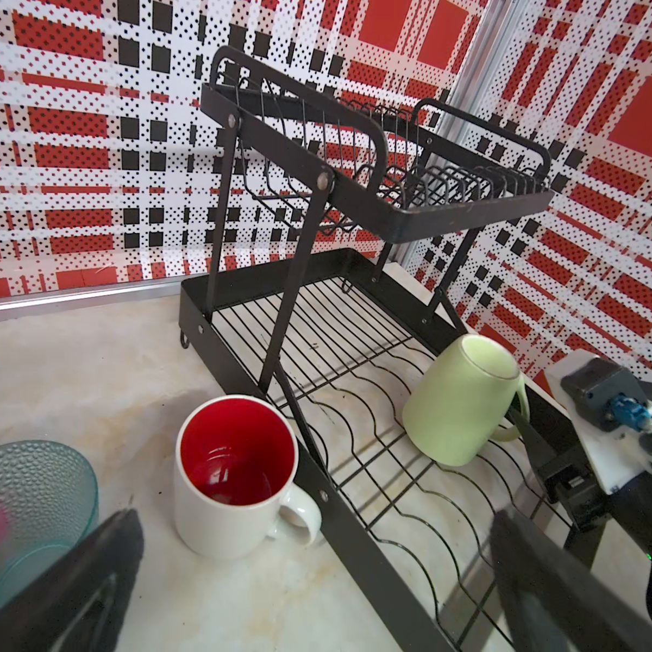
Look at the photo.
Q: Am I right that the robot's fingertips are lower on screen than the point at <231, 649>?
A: No.
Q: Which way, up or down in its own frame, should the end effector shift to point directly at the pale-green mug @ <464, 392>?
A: Move the gripper down.
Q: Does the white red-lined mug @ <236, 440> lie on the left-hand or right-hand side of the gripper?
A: Pretty sure it's left.
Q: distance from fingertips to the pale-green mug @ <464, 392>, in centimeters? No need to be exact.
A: Something like 27cm.
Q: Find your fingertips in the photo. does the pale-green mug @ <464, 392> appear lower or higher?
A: The pale-green mug @ <464, 392> is higher in the photo.
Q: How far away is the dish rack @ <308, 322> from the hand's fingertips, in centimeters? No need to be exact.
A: That's about 41cm.
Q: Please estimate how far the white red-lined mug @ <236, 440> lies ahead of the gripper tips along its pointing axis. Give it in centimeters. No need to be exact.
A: 17cm in the pointing direction.
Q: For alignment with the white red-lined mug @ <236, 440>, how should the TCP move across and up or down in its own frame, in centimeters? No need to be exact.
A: Move the gripper 6cm left and 13cm down.
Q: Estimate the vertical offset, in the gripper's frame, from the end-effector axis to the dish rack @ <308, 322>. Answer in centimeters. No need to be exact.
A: It's 14cm down in the gripper's frame.
